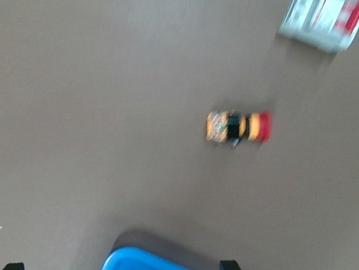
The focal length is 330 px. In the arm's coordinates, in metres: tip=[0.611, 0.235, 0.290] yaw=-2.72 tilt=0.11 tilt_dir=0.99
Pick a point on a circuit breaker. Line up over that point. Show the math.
Circuit breaker: pixel (320, 18)
Going straight down, the gripper lands at: (154, 154)
Gap right in the image ~ 0.184 m
Gap up in the image ~ 0.160 m
Image right, in the arm's axes = (cos(yaw), sin(yaw)) = (cos(-2.72), sin(-2.72)) = (-0.912, -0.409)
Image up, in the arm's axes = (-sin(yaw), cos(yaw)) = (0.409, -0.912)
Move = gap right * image right + gap up * image up = 0.184 * (-0.912, -0.409) + 0.160 * (0.409, -0.912) = (-0.102, -0.221) m
New position = tip + move = (0.611, 0.235) + (-0.102, -0.221) = (0.509, 0.014) m
Distance to move = sqrt((-0.102)**2 + (-0.221)**2) = 0.243 m
Lined up to begin with (within 0.02 m)? 0.243 >= 0.02, so no
